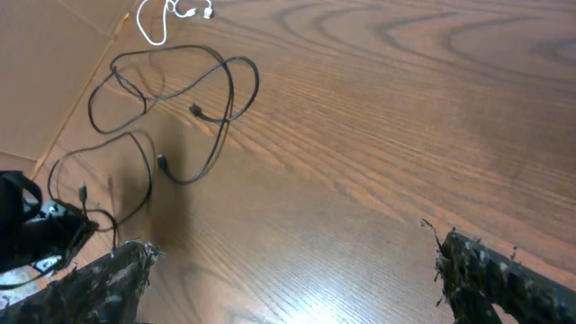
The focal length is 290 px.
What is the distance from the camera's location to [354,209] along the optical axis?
1.215ft

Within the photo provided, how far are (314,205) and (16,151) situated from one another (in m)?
0.789

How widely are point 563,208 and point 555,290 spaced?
1.013 ft

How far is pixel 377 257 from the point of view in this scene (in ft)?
1.118

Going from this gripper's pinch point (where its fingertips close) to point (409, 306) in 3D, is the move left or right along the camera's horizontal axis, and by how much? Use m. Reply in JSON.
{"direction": "right", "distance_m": 0.134}

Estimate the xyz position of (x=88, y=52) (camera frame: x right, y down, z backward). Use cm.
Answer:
(-52.0, -28.5, -76.5)

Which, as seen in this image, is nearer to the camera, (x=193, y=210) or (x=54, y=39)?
(x=193, y=210)

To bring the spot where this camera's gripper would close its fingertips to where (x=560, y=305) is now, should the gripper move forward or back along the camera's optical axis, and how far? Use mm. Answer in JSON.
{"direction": "back", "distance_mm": 40}

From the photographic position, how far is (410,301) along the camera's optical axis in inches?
12.31

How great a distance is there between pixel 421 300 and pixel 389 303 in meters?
0.034

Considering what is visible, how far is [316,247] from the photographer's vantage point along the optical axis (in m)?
0.377

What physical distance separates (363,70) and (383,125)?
9.4cm

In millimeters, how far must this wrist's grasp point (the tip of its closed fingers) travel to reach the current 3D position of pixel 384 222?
283

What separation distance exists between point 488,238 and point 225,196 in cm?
34.9

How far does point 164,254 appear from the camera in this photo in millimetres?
487

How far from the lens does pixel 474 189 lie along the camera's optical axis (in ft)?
1.044

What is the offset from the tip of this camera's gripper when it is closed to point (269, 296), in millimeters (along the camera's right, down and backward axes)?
(-21, 145, -290)

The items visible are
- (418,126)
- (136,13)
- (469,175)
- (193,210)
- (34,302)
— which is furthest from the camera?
(136,13)

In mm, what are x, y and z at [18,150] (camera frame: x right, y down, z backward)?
(-670, -24, -727)

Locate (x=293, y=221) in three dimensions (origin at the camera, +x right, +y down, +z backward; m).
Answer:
(0.012, 0.084, -0.401)

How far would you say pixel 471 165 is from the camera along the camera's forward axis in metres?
0.326

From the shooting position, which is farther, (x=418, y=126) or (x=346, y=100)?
(x=346, y=100)

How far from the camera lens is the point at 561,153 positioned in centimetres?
29.4

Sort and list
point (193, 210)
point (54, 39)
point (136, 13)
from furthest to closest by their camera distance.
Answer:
point (136, 13) > point (54, 39) > point (193, 210)

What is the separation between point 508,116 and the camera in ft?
1.063

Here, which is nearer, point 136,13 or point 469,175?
point 469,175

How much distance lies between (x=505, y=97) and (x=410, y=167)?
13.0 centimetres
